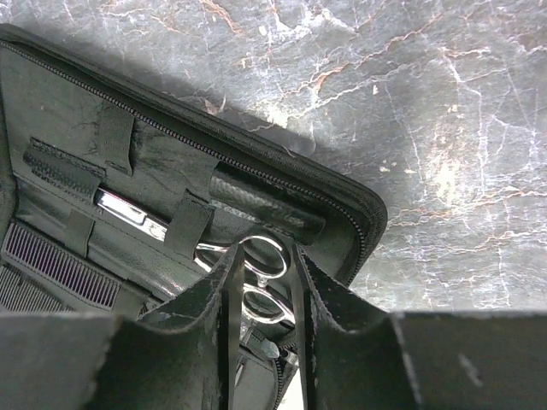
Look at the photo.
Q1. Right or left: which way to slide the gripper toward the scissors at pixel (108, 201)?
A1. Left.

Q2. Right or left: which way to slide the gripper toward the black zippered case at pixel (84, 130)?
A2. Left.

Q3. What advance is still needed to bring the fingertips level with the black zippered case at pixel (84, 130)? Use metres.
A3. 0.061 m.

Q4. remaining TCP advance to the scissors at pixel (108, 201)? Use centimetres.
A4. 4.2 cm.

